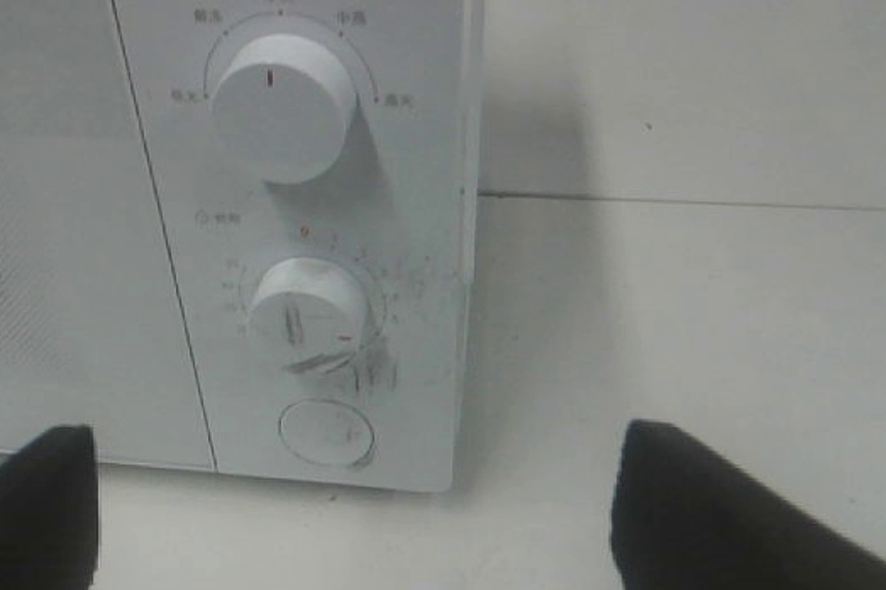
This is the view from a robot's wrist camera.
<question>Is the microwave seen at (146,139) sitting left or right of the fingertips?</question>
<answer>left</answer>
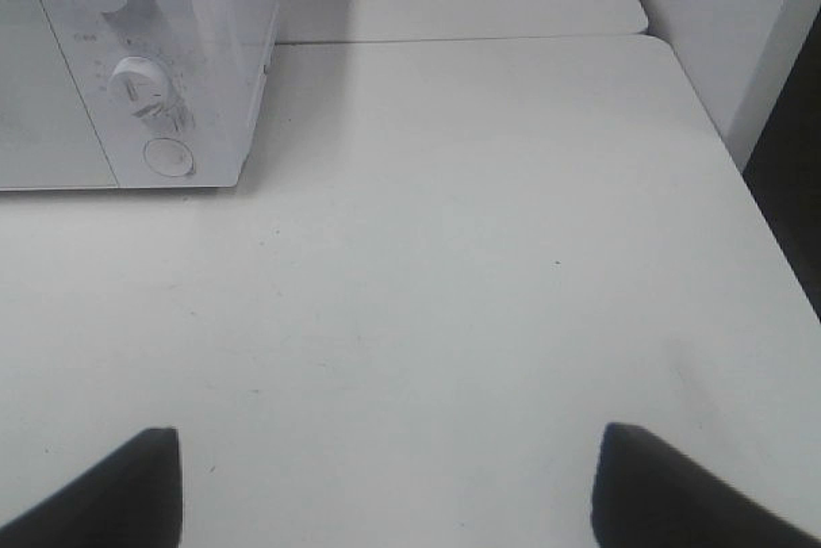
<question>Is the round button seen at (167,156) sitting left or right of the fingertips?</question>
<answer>left</answer>
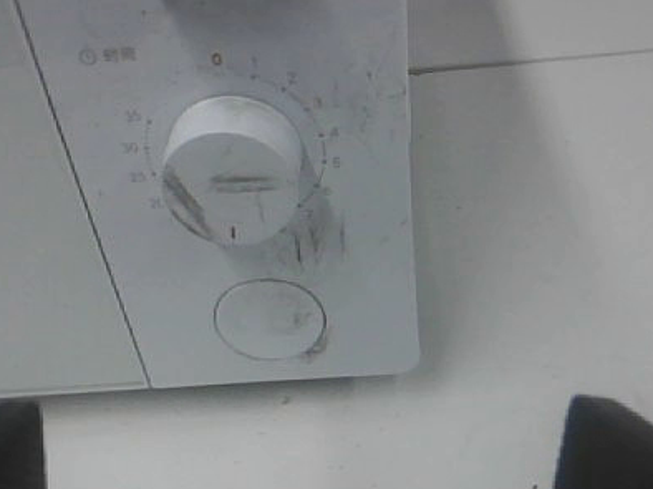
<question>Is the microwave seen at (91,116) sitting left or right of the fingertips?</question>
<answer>left</answer>
